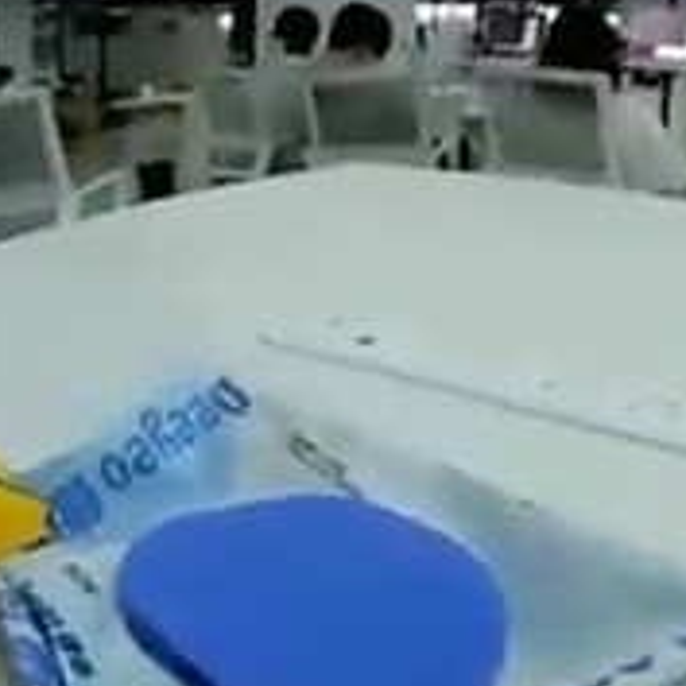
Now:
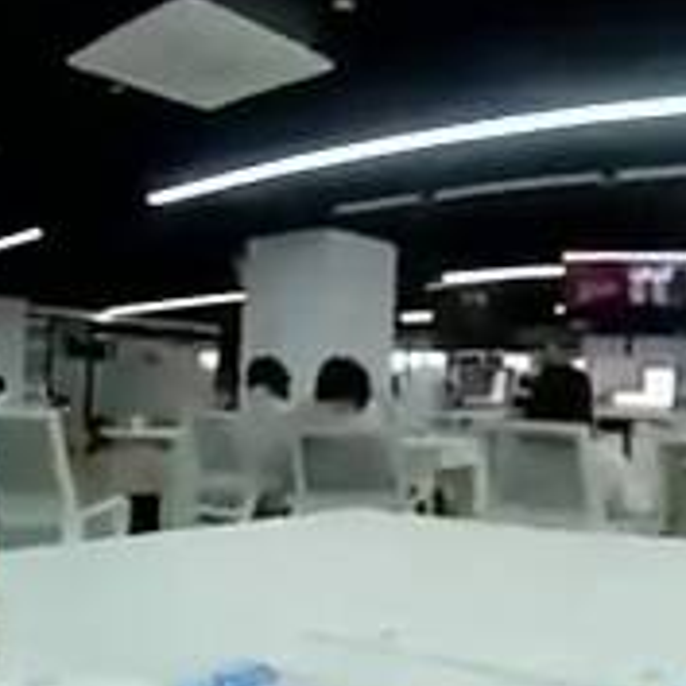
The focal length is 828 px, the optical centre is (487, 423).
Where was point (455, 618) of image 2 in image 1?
[463, 309]
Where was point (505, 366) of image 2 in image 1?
[537, 15]
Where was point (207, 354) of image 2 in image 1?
[223, 16]
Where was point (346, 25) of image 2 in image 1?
out of view
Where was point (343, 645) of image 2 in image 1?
[302, 358]
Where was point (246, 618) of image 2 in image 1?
[184, 320]
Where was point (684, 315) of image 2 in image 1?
out of view
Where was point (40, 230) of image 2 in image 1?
out of view
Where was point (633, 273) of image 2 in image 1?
out of view
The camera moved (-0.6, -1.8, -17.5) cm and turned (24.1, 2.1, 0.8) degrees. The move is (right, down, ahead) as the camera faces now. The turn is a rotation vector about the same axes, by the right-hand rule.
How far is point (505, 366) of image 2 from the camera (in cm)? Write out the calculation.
In image 1: (537, 15)
Lens distortion: too large to triangulate
Depth by eye ≈ 425.8 cm
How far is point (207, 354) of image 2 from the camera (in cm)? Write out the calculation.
In image 1: (223, 16)
Lens distortion: too large to triangulate
Depth by eye ≈ 523.4 cm
